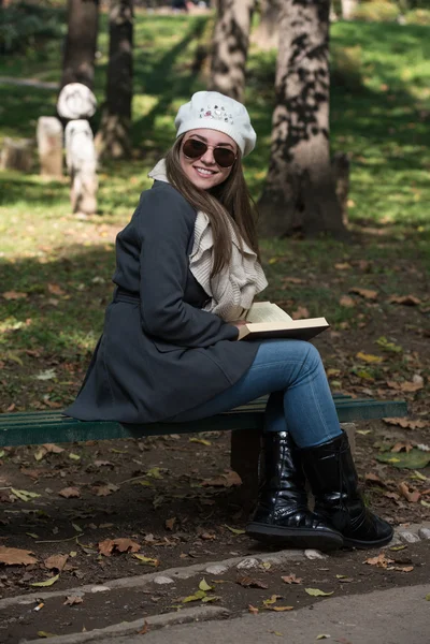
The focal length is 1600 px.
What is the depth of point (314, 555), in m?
6.438
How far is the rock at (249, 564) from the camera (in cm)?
620.6
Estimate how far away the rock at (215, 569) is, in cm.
611.7
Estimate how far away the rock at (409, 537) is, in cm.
684.1
